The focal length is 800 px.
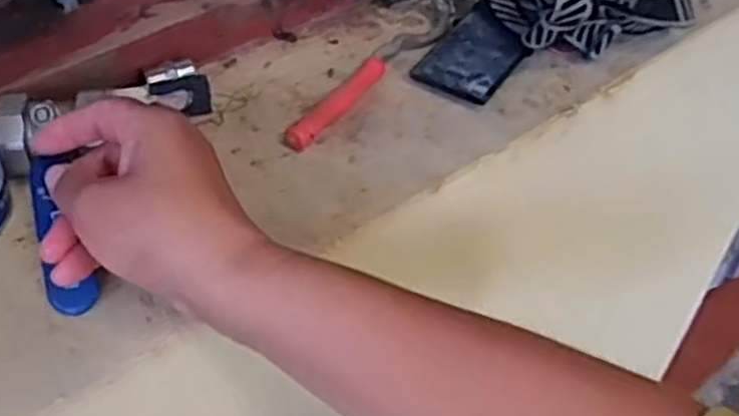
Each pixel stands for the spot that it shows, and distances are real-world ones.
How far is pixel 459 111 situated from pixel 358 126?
0.062 metres

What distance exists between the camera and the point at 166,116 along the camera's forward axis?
33.7cm

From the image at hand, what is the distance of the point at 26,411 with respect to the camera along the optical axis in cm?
33.2

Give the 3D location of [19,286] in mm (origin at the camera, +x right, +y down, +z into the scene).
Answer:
(-170, 38, 373)

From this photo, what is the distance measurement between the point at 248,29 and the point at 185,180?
222 mm

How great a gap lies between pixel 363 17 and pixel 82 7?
0.189 meters

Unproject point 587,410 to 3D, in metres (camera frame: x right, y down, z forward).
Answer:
(0.075, 0.071, 0.298)

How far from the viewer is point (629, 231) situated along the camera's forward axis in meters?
0.727

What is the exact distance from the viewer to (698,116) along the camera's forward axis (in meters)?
0.667

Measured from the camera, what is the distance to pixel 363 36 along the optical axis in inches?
21.08

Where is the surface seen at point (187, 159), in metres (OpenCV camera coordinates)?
(-0.076, -0.020, 0.323)

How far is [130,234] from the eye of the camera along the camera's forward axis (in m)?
0.312

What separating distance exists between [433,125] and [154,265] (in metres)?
0.216

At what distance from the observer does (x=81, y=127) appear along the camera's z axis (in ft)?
1.181

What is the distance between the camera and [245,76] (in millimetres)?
495

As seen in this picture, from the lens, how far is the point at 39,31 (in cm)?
44.7

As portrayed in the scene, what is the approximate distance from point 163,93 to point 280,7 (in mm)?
110
